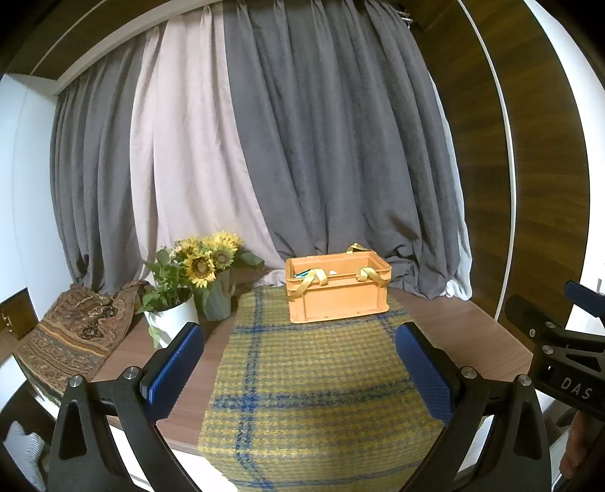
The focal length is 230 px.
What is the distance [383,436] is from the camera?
269 millimetres

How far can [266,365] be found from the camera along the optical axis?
1.561 ft

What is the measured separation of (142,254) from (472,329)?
3.771 ft

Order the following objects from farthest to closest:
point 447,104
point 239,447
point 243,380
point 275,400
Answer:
point 447,104 > point 243,380 > point 275,400 > point 239,447

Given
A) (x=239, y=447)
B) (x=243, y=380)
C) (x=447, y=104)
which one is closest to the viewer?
(x=239, y=447)

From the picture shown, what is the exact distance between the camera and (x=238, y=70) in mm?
598

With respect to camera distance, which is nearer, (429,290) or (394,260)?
(429,290)

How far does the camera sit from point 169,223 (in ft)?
2.354

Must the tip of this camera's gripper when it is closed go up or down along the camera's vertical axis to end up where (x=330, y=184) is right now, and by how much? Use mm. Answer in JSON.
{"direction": "up", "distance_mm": 266}

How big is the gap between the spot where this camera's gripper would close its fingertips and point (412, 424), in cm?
34.2

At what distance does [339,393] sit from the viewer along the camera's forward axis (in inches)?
15.00

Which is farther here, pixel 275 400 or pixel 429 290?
pixel 429 290

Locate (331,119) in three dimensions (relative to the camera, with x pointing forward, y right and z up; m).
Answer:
(0.632, 0.099, 0.430)

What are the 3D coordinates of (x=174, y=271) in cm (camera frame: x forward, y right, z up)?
(46.7, -28.1, -3.4)

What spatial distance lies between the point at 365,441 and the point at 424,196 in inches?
25.37

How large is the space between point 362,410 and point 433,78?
1.018 meters

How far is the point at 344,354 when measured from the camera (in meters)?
0.492

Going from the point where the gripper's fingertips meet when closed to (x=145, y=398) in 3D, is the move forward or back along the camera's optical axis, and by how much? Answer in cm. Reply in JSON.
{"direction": "back", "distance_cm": 7.7}

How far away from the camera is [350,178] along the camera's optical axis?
2.296 ft

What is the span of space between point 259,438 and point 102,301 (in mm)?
914

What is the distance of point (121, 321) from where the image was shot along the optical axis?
62.3 centimetres

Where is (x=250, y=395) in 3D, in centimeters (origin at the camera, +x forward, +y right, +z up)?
(39.0, -9.7, -27.1)

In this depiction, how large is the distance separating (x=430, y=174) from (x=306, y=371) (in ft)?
2.026

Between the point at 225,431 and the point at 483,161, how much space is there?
89.8 centimetres

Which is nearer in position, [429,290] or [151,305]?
[151,305]

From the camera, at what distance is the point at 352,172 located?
70.1cm

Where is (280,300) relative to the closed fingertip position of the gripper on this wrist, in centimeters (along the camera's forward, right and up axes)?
(63.7, -6.6, -11.3)
